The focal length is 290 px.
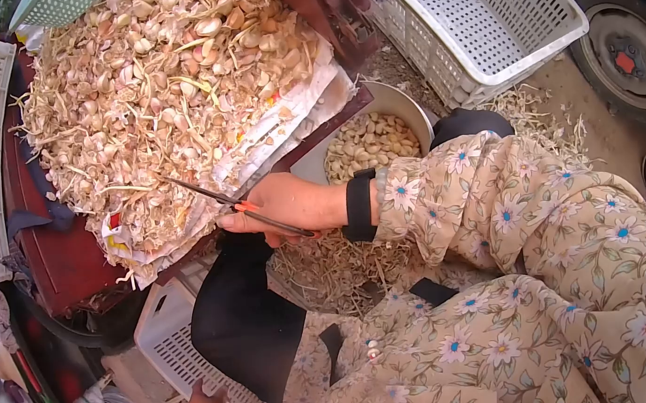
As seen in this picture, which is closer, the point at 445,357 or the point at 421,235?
the point at 445,357

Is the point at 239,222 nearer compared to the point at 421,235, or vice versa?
the point at 421,235

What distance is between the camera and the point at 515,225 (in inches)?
7.14

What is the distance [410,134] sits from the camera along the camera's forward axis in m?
0.59

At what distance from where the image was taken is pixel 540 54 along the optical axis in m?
0.36

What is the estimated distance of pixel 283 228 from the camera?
0.896 ft

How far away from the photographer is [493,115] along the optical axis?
0.27 metres

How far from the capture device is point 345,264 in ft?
2.35

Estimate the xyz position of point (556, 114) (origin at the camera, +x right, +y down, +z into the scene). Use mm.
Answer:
(691, -263, 613)

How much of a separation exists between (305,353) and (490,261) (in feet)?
0.94

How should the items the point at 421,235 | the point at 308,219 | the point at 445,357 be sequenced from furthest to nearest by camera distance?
the point at 308,219
the point at 421,235
the point at 445,357

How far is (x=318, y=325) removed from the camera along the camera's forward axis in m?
0.41

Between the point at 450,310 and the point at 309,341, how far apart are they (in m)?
0.25

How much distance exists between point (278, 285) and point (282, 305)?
312 mm

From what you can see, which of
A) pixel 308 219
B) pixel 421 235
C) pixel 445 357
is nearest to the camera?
pixel 445 357

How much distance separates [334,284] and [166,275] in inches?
16.75

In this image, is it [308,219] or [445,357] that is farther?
[308,219]

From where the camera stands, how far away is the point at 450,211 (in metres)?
0.21

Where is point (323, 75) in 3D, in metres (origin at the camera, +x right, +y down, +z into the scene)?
(0.000, -0.143, 0.304)

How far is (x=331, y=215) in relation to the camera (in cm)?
26.3

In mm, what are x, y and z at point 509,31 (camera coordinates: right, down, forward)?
(555, -514, 615)

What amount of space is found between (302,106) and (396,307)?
26.5cm

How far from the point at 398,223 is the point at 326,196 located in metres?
0.07
